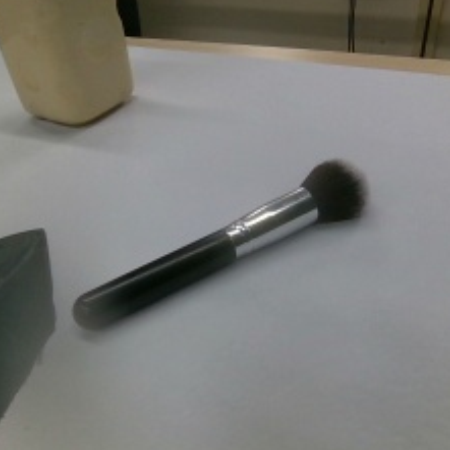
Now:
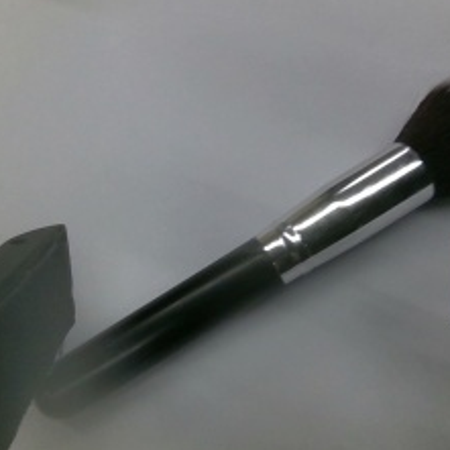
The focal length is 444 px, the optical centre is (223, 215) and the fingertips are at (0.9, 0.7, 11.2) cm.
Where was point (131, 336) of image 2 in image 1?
[136, 281]
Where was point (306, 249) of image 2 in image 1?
[251, 235]
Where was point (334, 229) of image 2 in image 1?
[266, 227]
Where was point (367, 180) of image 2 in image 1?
[284, 201]
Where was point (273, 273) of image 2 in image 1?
[232, 248]
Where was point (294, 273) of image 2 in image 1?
[242, 250]
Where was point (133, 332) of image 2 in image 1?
[137, 278]
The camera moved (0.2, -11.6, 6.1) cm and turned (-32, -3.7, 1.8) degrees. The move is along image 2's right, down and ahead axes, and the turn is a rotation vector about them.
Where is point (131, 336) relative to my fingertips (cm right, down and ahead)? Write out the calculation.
Same point in image 1: (136, 281)
Lens distortion: small
Corrected for the turn = (136, 281) rotated by (32, 3.7, -1.8) degrees = (159, 25)
Parallax in y = 25 − 336 = -311 px
Pixels from centre = 25 − 215 = -190 px
Depth = (focal length × move down − pixels from centre × move ahead) ÷ parallax = (444 × (-11.6) − (-190) × 6.1) ÷ (-311) = (-5150.4 − (-1159)) ÷ (-311) = -3991.4 ÷ (-311) = 12.8 cm
Right of the camera = (x − centre x) × depth ÷ focal length = (131 − 223) × 12.8 ÷ 444 = -2.7 cm
Down from the camera = (y − centre y) × depth ÷ focal length = (336 − 215) × 12.8 ÷ 444 = 3.5 cm
Offset = (right, down, depth) − fingertips = (-2.7, 3.5, 12.8) − (0.9, 0.7, 11.2) = (-3.6, 2.8, 1.6) cm
Between the fingers? no
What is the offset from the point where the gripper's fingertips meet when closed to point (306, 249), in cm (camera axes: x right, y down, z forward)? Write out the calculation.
Same point in image 1: (251, 235)
Lens distortion: small
Corrected for the turn = (251, 235) rotated by (32, 3.7, -1.8) degrees = (283, -38)
Parallax in y = -38 − 249 = -287 px
Pixels from centre = -38 − 215 = -253 px
Depth = (focal length × move down − pixels from centre × move ahead) ÷ parallax = (444 × (-11.6) − (-253) × 6.1) ÷ (-287) = (-5150.4 − (-1543.3)) ÷ (-287) = -3607.1 ÷ (-287) = 12.6 cm
Right of the camera = (x − centre x) × depth ÷ focal length = (306 − 223) × 12.6 ÷ 444 = 2.4 cm
Down from the camera = (y − centre y) × depth ÷ focal length = (249 − 215) × 12.6 ÷ 444 = 1.0 cm
Offset = (right, down, depth) − fingertips = (2.4, 1.0, 12.6) − (0.9, 0.7, 11.2) = (1.5, 0.3, 1.4) cm
Between the fingers? maybe
